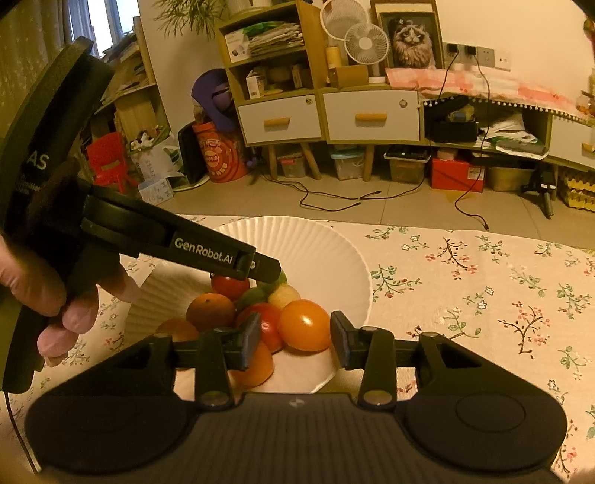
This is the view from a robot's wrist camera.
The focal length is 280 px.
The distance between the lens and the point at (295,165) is 123.3 centimetres.
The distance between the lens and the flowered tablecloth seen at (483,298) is 19.7 centimetres.
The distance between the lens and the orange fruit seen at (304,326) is 15.9 centimetres.
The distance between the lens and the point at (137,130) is 148.8 centimetres.
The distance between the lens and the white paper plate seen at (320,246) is 25.3 centimetres.
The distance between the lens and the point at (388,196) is 101.3 centimetres.
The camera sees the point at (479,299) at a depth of 19.9 centimetres.
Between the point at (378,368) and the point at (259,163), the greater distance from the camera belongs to the point at (259,163).
